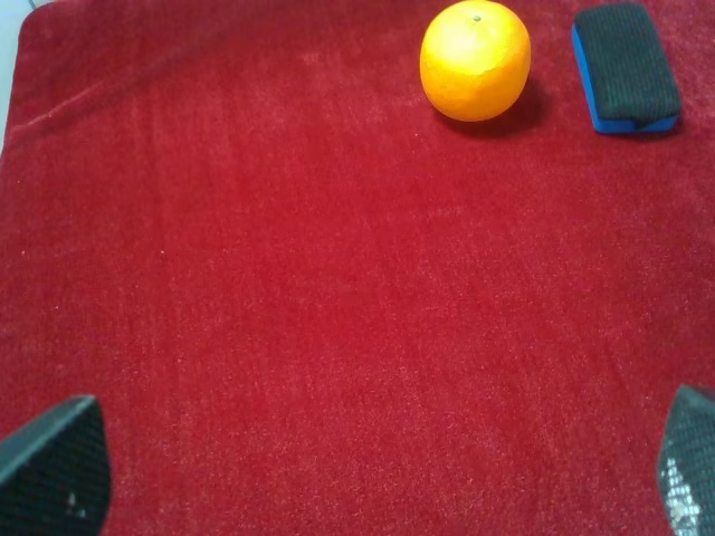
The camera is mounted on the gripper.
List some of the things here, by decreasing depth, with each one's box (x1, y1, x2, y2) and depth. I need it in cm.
black and blue eraser: [572, 2, 681, 134], 46.3 cm
orange fruit: [420, 0, 531, 122], 43.5 cm

